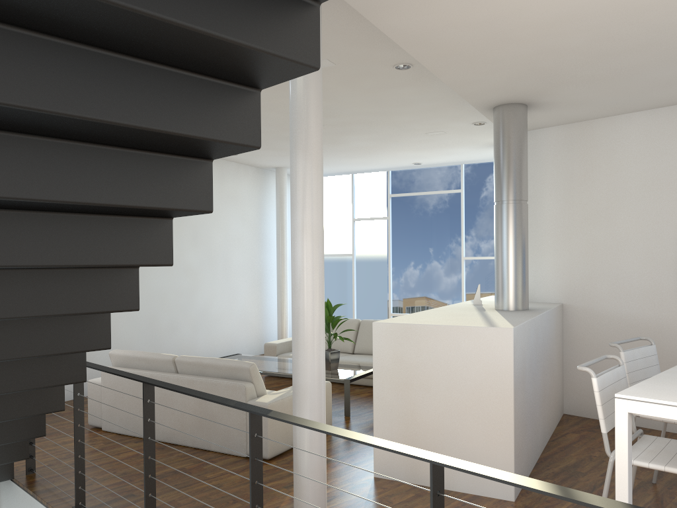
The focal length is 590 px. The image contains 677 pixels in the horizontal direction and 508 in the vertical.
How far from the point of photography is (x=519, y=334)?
2964 mm

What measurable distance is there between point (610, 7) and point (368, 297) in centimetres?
593

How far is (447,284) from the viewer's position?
7.57 meters

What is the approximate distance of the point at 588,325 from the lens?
434cm

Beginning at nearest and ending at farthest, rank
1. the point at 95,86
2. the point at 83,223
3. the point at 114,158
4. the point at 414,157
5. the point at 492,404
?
the point at 95,86 < the point at 114,158 < the point at 83,223 < the point at 492,404 < the point at 414,157

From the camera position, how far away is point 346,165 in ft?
24.2

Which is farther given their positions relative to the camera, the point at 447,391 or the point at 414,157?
the point at 414,157

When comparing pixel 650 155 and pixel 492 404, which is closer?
pixel 492 404

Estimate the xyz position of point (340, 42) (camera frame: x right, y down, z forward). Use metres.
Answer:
(0.01, -1.27, 3.29)

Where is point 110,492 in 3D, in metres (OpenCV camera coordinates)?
(-1.17, 1.15, 3.01)

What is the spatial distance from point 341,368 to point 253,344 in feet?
8.95

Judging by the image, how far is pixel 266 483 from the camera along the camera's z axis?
3117 mm

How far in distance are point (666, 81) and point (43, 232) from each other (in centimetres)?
337

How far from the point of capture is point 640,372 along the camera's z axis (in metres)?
2.88

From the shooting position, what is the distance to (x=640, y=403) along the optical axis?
186 cm

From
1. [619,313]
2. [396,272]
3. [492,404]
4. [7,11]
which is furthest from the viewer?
[396,272]

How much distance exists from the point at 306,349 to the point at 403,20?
1474 millimetres

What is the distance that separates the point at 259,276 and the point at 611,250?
14.7ft

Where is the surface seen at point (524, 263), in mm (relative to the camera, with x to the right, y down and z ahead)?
(1224, -38, 3853)

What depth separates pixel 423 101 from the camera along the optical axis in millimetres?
4512

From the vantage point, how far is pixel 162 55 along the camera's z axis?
1.38 metres

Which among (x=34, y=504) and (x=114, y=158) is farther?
(x=34, y=504)

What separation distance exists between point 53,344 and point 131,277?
0.40m
